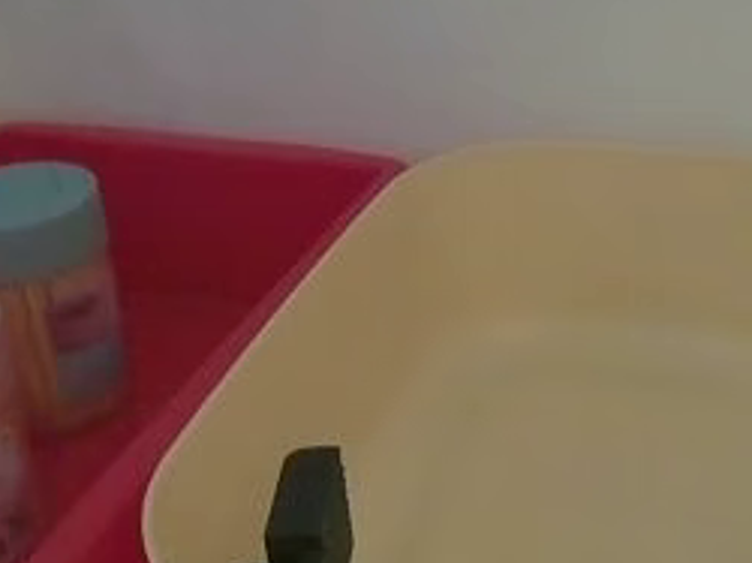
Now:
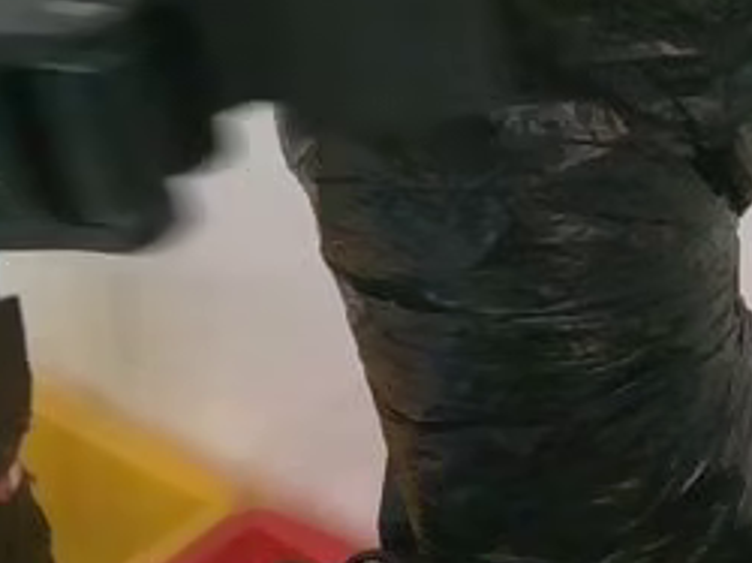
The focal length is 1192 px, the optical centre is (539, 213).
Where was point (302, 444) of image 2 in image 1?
[40, 62]
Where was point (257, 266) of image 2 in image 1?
out of view
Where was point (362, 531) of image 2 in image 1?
[116, 132]
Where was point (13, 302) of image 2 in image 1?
out of view
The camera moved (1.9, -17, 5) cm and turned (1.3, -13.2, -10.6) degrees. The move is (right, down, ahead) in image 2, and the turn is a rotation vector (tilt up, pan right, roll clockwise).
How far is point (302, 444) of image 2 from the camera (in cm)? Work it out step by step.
Same point in image 1: (40, 62)
Lens distortion: small
With the camera's turn undone = (40, 62) rotated by (-1.3, 13.2, 10.6) degrees = (369, 39)
Parallax in y = 39 - 444 = -405 px
Pixels from centre = 39 - 213 = -174 px
Depth = (focal length * move down - pixels from centre * move ahead) / parallax = (1192 * (-17) - (-174) * 5) / (-405) = (-20264 - (-870)) / (-405) = -19394 / (-405) = 47.9 cm
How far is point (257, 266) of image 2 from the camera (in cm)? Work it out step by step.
Same point in image 1: out of view, so can't triangulate
Depth ~ 45.8 cm
